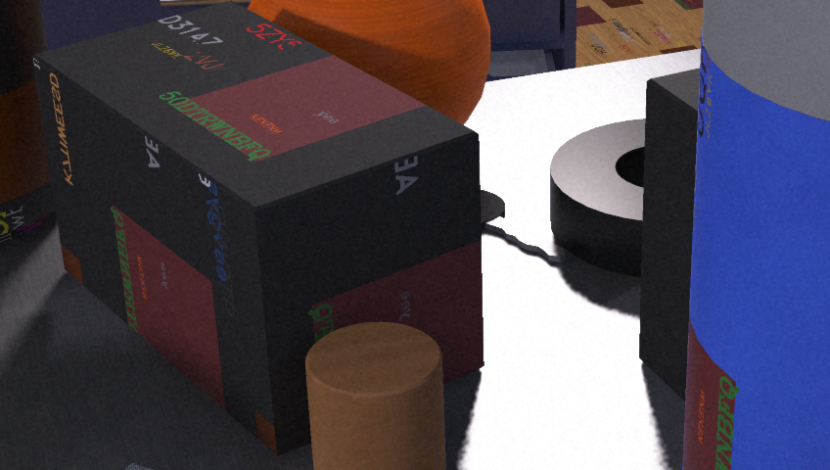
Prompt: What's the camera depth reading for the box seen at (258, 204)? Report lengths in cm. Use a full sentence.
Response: Relative to the camera, the box seen at (258, 204) sits at a depth of 40.9 cm.

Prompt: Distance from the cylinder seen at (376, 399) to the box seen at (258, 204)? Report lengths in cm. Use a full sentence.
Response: The box seen at (258, 204) and the cylinder seen at (376, 399) sit about 5.3 cm from each other.

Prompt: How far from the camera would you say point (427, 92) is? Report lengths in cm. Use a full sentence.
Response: In this image, the depth of point (427, 92) is roughly 54.6 cm.

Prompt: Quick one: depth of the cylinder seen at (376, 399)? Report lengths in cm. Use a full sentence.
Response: The cylinder seen at (376, 399) sits 40.6 cm from the camera.

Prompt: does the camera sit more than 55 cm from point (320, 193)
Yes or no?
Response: no

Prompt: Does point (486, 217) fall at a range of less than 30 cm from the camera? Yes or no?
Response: no

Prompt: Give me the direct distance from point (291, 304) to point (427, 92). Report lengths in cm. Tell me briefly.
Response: Straight-line distance, point (291, 304) to point (427, 92): 14.0 cm.

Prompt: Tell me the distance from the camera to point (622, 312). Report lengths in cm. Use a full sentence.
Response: From the viewpoint of this photo, point (622, 312) is 49.6 cm away.

